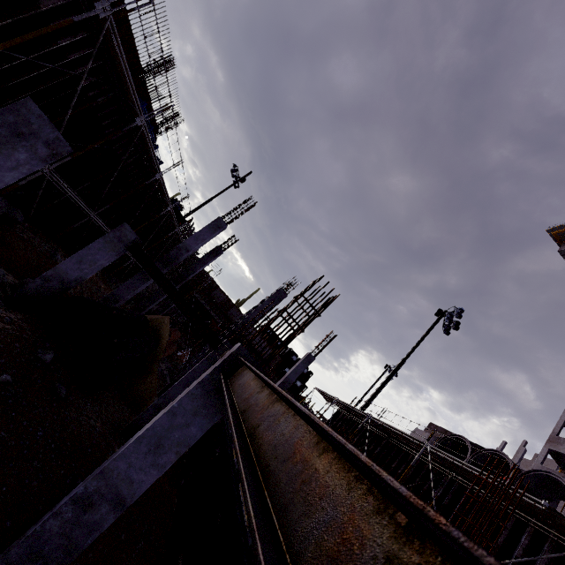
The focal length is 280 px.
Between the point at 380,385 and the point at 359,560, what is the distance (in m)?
21.9

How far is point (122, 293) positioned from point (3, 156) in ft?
32.8

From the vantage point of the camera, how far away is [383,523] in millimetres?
736

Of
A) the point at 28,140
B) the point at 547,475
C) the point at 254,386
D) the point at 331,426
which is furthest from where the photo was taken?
the point at 331,426

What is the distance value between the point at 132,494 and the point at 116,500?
7.5 inches

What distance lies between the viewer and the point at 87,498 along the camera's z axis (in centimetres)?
362

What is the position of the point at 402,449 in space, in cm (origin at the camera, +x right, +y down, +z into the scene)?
(568, 794, 1341)

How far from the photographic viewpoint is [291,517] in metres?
0.99

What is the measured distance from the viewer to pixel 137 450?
384 cm

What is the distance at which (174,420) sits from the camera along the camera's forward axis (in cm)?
401

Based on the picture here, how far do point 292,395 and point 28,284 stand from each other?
1590 inches

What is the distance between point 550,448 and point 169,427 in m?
44.6

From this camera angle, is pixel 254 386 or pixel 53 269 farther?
pixel 53 269

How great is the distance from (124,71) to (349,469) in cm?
1219

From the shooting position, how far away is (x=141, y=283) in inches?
533

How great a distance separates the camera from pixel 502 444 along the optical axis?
198ft

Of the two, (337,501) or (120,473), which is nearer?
(337,501)

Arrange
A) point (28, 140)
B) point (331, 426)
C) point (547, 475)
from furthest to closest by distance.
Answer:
point (331, 426), point (547, 475), point (28, 140)

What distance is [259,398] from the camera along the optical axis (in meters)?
2.40

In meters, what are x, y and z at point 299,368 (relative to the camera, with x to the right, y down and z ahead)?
(1.20, 5.98, 19.62)

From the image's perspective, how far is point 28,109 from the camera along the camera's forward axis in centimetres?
430

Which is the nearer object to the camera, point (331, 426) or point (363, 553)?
point (363, 553)

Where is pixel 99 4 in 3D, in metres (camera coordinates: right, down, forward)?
(-4.66, -7.07, 7.19)
